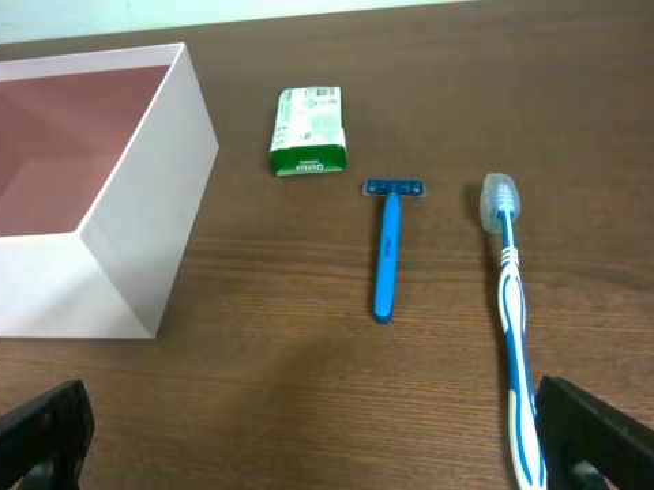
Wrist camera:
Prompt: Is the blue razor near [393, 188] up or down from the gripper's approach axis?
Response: Down

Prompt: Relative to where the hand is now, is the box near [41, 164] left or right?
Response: Left

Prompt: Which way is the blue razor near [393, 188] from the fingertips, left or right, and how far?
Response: 0.062 metres to the right

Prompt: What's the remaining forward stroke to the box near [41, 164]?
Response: About 0.327 metres

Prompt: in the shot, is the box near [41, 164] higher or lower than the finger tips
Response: Higher

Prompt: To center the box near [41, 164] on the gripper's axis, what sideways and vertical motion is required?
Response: 0.244 metres to the left and 0.031 metres down

